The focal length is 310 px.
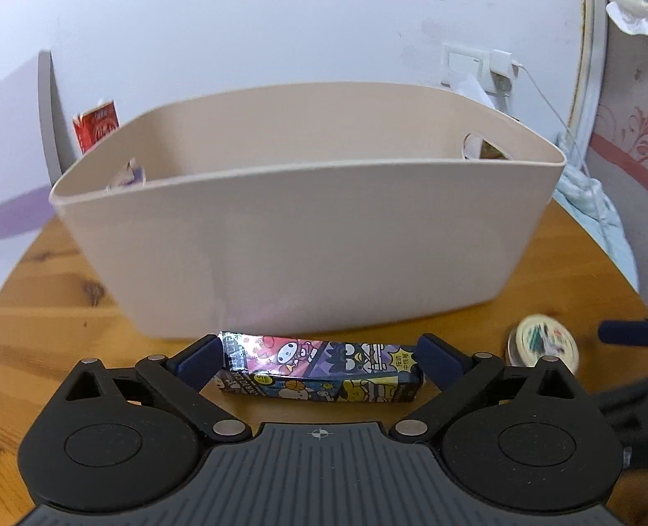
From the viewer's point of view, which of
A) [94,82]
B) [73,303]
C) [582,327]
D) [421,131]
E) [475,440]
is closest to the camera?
[475,440]

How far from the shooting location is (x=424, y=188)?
0.113 meters

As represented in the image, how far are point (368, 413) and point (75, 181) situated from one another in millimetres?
212

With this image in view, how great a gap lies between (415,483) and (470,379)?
4.5 centimetres

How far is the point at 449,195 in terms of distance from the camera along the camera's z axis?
117mm

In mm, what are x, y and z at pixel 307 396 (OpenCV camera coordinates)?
(-8, 68, 146)

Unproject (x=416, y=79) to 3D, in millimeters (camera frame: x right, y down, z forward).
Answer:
(176, -348, 493)

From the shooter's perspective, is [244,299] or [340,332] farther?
[340,332]

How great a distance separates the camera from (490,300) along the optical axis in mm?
200

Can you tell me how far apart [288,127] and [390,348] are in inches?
9.12

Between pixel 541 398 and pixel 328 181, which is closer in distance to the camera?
pixel 541 398

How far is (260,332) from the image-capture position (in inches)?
6.68

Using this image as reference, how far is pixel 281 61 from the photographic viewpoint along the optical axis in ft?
1.492

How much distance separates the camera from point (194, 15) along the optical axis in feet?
1.212

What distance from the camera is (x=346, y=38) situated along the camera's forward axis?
43.5 cm

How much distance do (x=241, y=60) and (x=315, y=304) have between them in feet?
1.624

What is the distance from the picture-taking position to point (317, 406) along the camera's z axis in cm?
15.8

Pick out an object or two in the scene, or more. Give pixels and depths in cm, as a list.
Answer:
- long cartoon-printed box [322,372]: 13.2 cm
- red carton [96,128]: 29.4 cm
- beige plastic basket [313,246]: 12.7 cm
